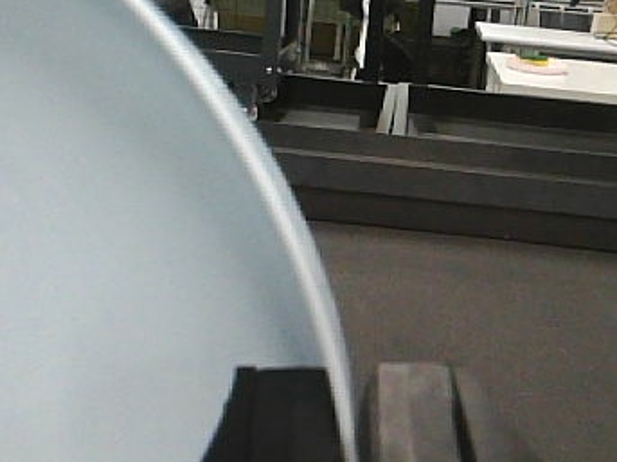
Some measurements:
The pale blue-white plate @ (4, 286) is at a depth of 0.149 m.
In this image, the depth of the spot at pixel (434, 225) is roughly 1.099 m.
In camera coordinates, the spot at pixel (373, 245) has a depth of 1.059 m.
